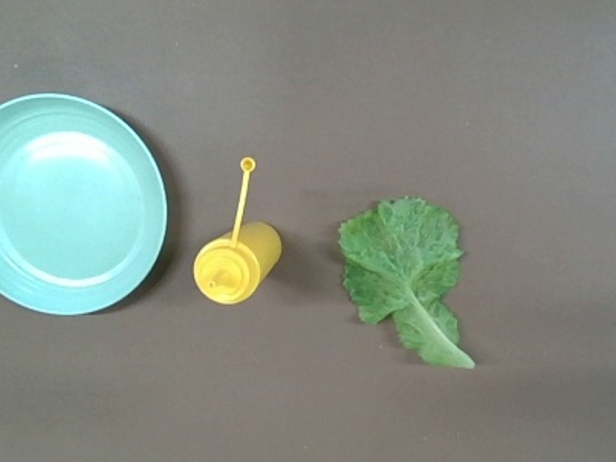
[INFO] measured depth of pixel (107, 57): 22.0 inches.
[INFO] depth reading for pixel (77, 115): 21.6 inches.
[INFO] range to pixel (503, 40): 20.9 inches.
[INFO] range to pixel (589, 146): 21.0 inches.
